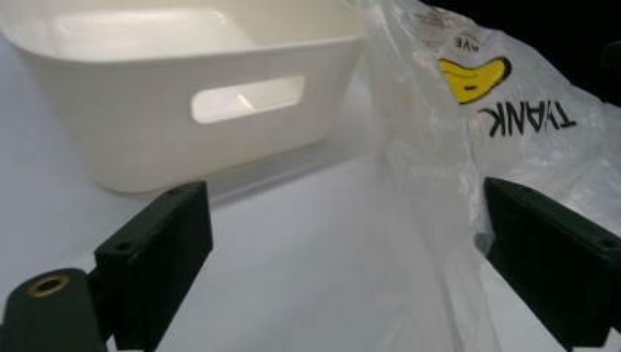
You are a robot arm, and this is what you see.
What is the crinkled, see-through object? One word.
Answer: Bag
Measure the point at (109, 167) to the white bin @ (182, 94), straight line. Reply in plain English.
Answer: The distance from the point at (109, 167) to the white bin @ (182, 94) is 6.2 centimeters.
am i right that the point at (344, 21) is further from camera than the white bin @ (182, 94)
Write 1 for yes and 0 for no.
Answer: 1
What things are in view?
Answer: A white bin, a plastic bag and gripper fingers.
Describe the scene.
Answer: A white plastic bin with a slot in its side stands on a white surface. To its right is a translucent plastic bag with a yellow smiley and upside-down black lettering. Two dark gripper fingers reach in from the lower left and right, with the right one against or behind the bag.
